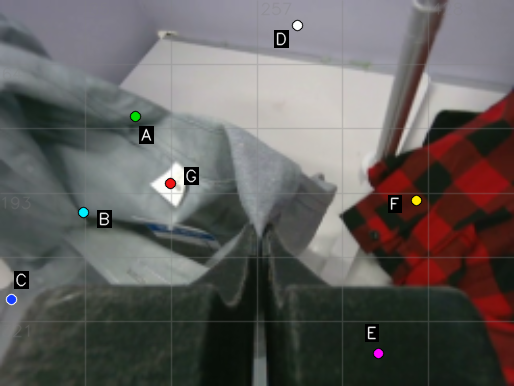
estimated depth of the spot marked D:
581 mm
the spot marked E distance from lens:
30 mm
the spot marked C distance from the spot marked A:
451 mm
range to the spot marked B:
215 mm
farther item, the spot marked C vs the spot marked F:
the spot marked C
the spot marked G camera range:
190 mm
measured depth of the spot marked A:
183 mm
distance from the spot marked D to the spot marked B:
527 mm
